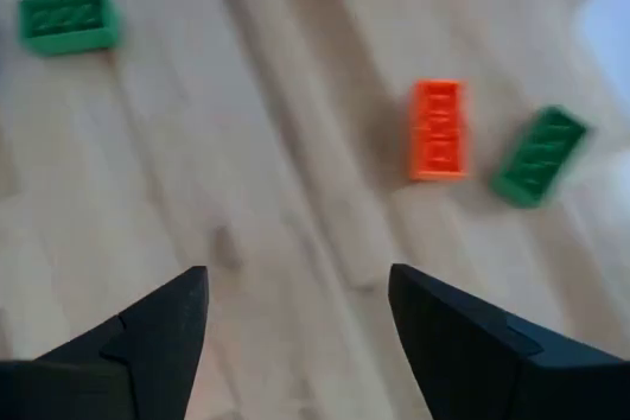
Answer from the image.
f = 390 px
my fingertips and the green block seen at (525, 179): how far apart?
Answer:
Approx. 212 mm.
